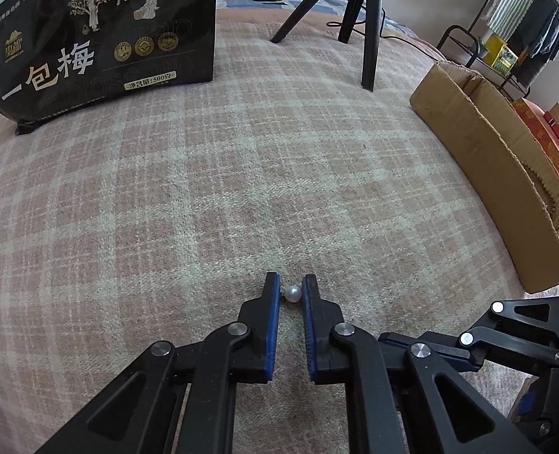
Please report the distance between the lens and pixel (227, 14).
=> 26.6 cm
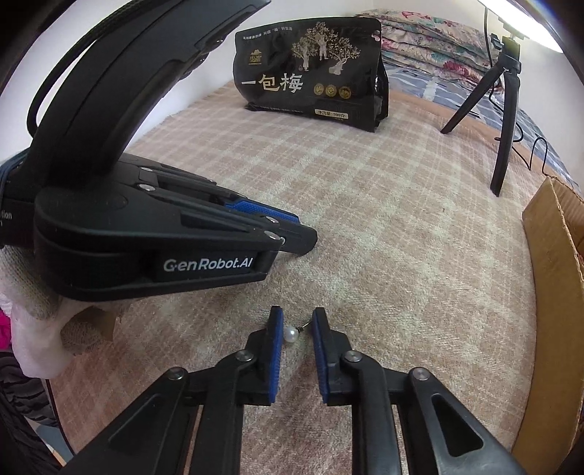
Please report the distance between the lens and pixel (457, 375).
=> 9.0 cm
